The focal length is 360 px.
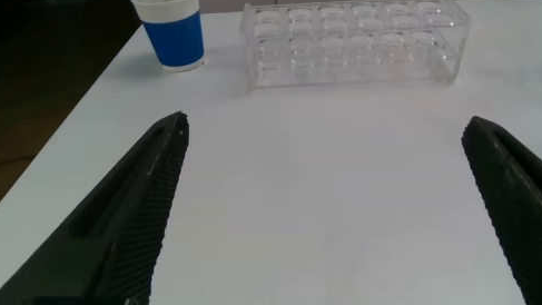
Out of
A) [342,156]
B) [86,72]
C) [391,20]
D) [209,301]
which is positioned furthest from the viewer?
[86,72]

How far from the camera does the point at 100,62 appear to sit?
221.1cm

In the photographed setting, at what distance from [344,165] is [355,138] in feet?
0.125

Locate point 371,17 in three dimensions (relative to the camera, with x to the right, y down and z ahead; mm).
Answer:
(110, -148, 383)

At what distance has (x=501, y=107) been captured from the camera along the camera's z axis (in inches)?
13.80

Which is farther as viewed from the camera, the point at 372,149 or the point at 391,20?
the point at 391,20

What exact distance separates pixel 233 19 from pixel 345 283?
467 millimetres

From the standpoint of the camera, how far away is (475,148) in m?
0.109

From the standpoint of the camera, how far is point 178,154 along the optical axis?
0.112 meters

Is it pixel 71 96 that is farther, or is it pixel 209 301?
pixel 71 96

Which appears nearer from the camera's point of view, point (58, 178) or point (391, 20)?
point (58, 178)

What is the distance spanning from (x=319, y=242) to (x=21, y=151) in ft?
5.886

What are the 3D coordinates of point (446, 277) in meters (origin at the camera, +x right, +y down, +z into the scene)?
(0.116, 0.082, 0.232)

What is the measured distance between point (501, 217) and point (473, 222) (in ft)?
0.628

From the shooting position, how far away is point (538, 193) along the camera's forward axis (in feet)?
0.265

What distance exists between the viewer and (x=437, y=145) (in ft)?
1.052

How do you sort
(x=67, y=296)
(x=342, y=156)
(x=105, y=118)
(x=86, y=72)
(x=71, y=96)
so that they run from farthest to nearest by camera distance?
(x=86, y=72) > (x=71, y=96) > (x=105, y=118) > (x=342, y=156) > (x=67, y=296)

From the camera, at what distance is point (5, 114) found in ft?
6.215

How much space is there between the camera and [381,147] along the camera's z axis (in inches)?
12.82

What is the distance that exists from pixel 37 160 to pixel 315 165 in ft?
0.891

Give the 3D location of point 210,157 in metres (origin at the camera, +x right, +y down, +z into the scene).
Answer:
(-0.055, 0.004, 0.340)

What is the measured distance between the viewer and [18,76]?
2.182 meters

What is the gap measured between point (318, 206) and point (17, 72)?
8.326 ft
